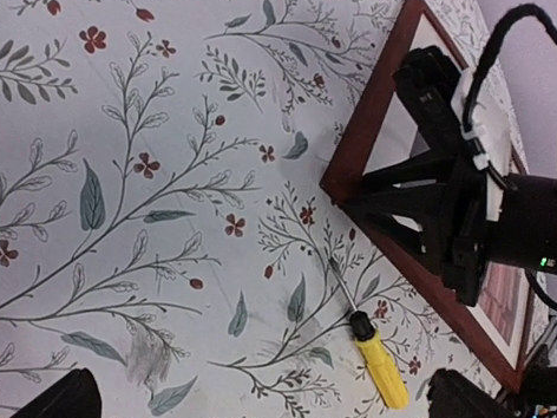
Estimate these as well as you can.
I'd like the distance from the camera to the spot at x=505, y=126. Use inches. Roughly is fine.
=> 8 inches
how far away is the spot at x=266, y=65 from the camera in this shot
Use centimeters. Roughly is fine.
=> 27 centimeters
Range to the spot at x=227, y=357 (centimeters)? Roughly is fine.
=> 22 centimeters
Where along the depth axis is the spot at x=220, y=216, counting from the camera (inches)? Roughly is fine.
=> 9 inches
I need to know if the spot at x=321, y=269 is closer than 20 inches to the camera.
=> Yes
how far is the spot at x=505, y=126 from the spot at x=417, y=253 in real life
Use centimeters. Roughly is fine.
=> 10 centimeters
